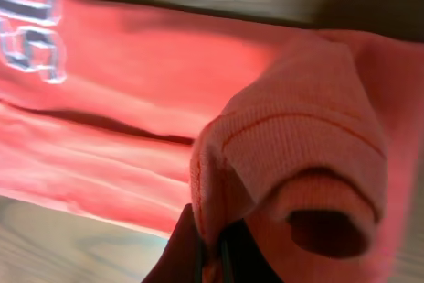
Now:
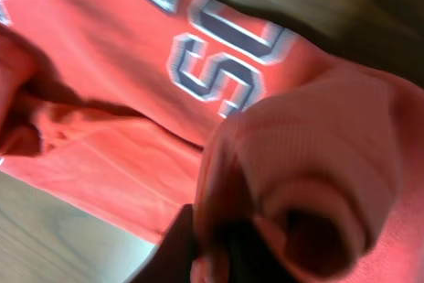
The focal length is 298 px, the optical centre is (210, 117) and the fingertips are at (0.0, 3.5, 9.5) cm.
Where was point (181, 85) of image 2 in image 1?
[11, 64]
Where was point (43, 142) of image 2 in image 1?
out of view
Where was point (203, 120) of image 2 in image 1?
[35, 90]
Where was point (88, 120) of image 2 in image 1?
out of view
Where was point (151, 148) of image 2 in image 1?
[13, 124]
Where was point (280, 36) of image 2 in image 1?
out of view
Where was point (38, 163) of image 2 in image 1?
out of view
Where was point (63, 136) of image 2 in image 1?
out of view
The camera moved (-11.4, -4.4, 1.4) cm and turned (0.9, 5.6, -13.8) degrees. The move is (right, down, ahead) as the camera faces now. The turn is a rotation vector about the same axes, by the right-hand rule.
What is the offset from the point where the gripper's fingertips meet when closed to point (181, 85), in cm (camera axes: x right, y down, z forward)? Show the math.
Match in image 1: (11, 64)
Lens distortion: small
Without the rotation = (11, 64) rotated by (-0.9, -5.6, 13.8) degrees = (-13, 13)
Parallax in x = -13 - 181 = -194 px
Pixels from centre = -13 - 210 = -223 px
Depth = (focal length × move right - pixels from centre × move ahead) / parallax = (298 × (-11.4) - (-223) × 1.4) / (-194) = (-3397.2 - (-312.2)) / (-194) = -3085 / (-194) = 15.9 cm
Right of the camera = (x - centre x) × depth / focal length = (181 - 210) × 15.9 / 298 = -1.5 cm
Down from the camera = (y - centre y) × depth / focal length = (85 - 117) × 15.9 / 298 = -1.7 cm
Offset = (right, down, depth) - fingertips = (-1.5, -1.7, 15.9) - (0.0, 3.5, 9.5) = (-1.5, -5.2, 6.4) cm
Is that point where the fingertips would close? no
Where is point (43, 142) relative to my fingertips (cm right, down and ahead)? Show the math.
Match in image 1: out of view, so can't triangulate
Depth ≈ 18.2 cm
Right of the camera = (x - centre x) × depth / focal length = (43 - 210) × 18.2 / 298 = -10.2 cm
Down from the camera = (y - centre y) × depth / focal length = (142 - 117) × 18.2 / 298 = 1.5 cm
Offset = (right, down, depth) - fingertips = (-10.2, 1.5, 18.2) - (0.0, 3.5, 9.5) = (-10.2, -2.0, 8.7) cm
Is that point where the fingertips would close? no
